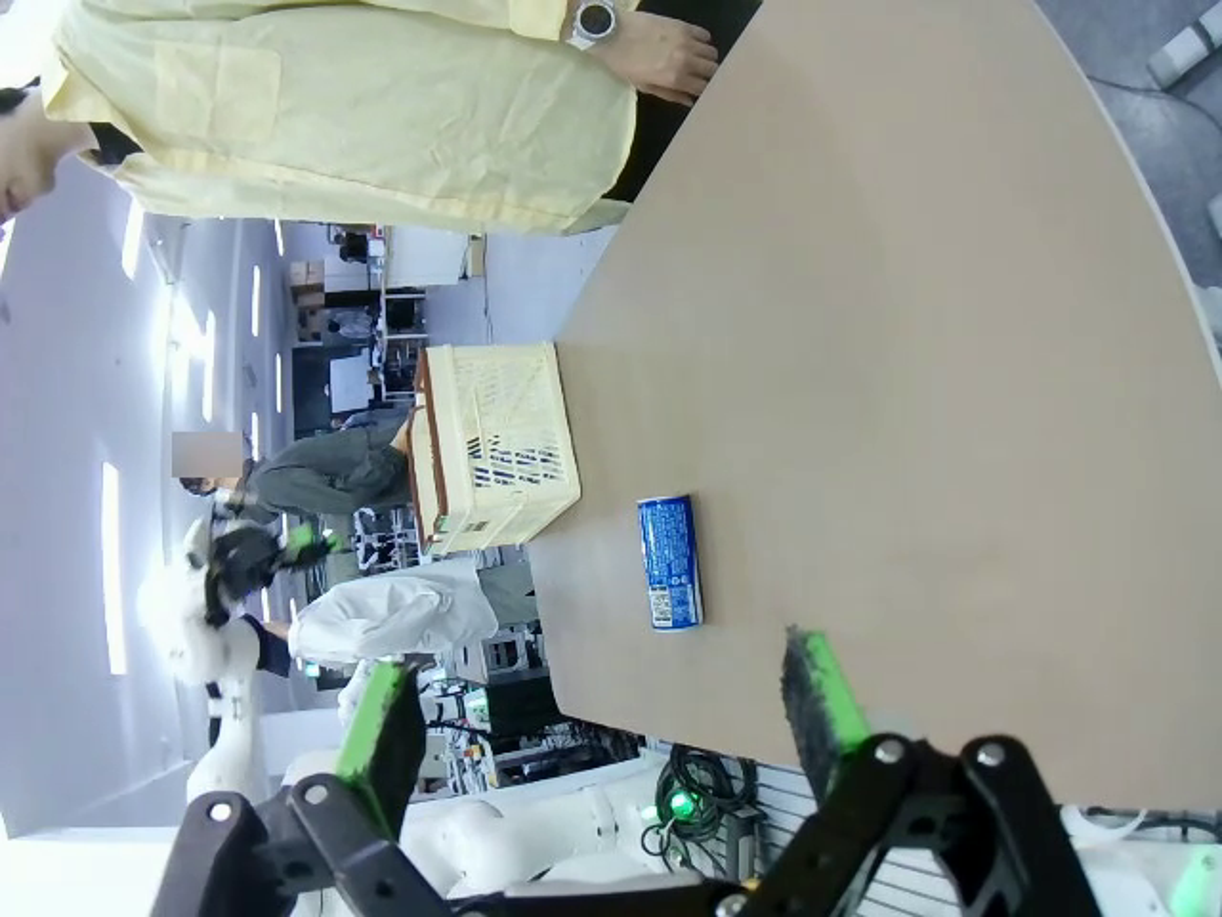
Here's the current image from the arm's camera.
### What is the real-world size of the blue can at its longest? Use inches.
~5.1 inches

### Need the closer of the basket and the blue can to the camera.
the blue can

